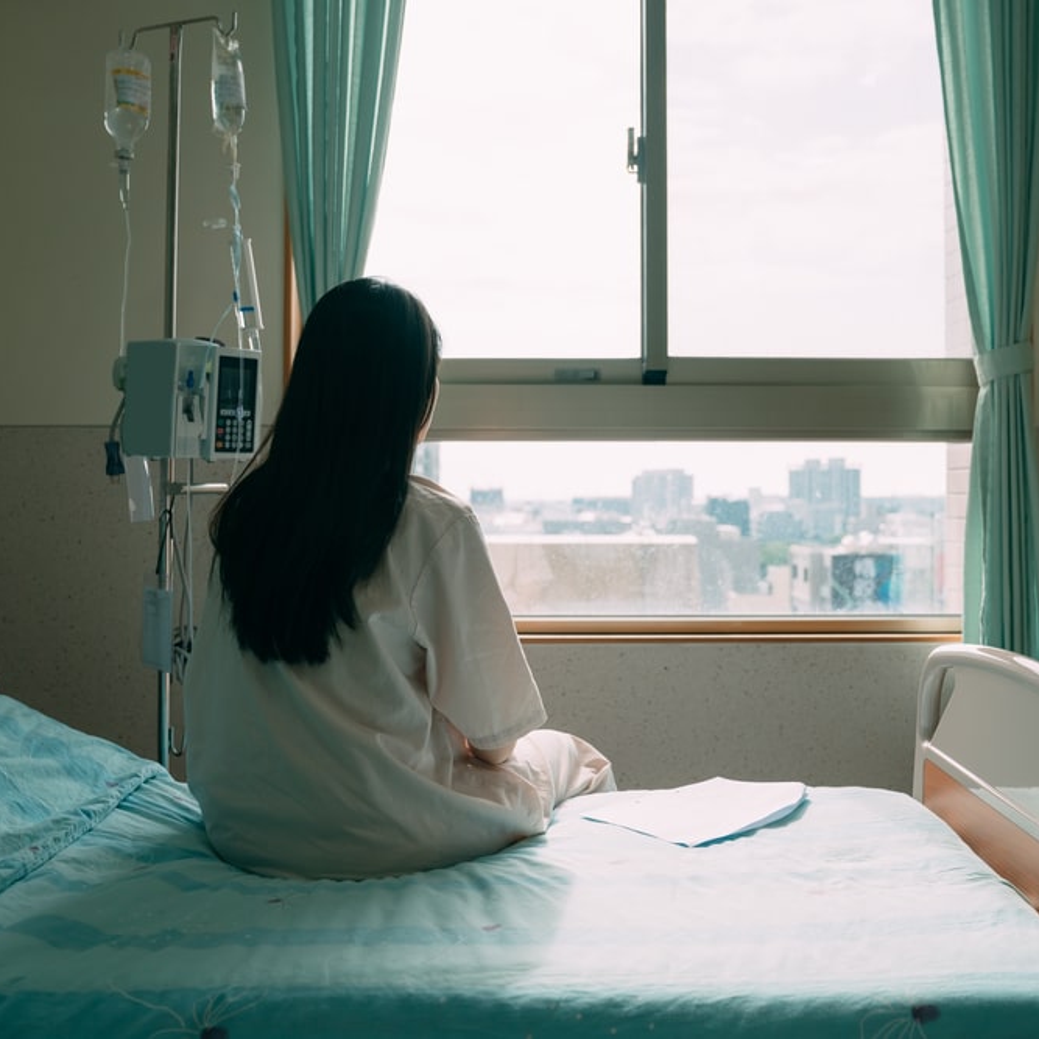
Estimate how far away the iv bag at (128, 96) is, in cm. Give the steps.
Edge pixels: (131, 49), (126, 158)
True span ~ 21.9 cm
Span in the image = sqrt((131 - 126)**2 + (158 - 49)**2) = 109 px
Focal length ~ 1080 px
Depth = focal length * true span / span in the image = 1080 * 21.9 / 109 = 217.0 cm
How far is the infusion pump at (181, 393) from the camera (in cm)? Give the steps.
Edge pixels: (121, 400), (259, 400)
True span ~ 26.2 cm
Span in the image = 259 - 121 = 138 px
Depth = focal length * true span / span in the image = 1080 * 26.2 / 138 = 205.0 cm
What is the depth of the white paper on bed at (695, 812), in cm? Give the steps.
Edge pixels: (593, 821), (805, 785)
True span ~ 33.7 cm
Span in the image = sqrt((805 - 593)**2 + (821 - 785)**2) = 215 px
Depth = focal length * true span / span in the image = 1080 * 33.7 / 215 = 169.3 cm
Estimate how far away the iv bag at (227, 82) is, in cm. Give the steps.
Edge pixels: (229, 34), (229, 135)
True span ~ 20.7 cm
Span in the image = 135 - 34 = 101 px
Depth = focal length * true span / span in the image = 1080 * 20.7 / 101 = 221.3 cm
